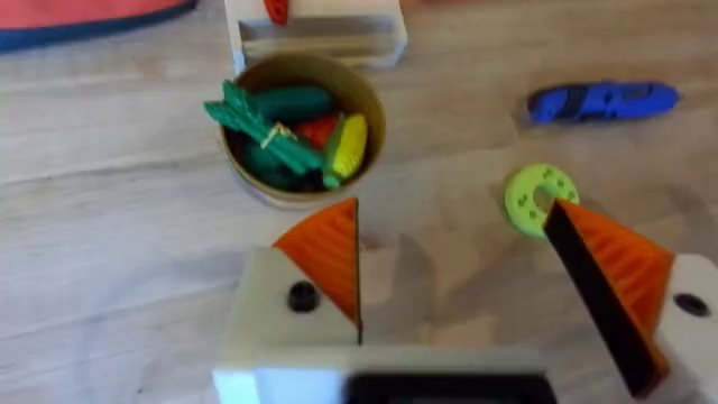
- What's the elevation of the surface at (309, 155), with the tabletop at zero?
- Around 0.096m.
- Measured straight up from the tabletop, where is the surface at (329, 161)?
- Around 0.100m.
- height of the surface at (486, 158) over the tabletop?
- Around 0.000m.
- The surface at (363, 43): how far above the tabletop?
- Around 0.039m.
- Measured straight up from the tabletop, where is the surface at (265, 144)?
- Around 0.091m.
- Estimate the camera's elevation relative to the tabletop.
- Around 0.419m.
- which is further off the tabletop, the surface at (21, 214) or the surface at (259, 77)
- The surface at (259, 77).
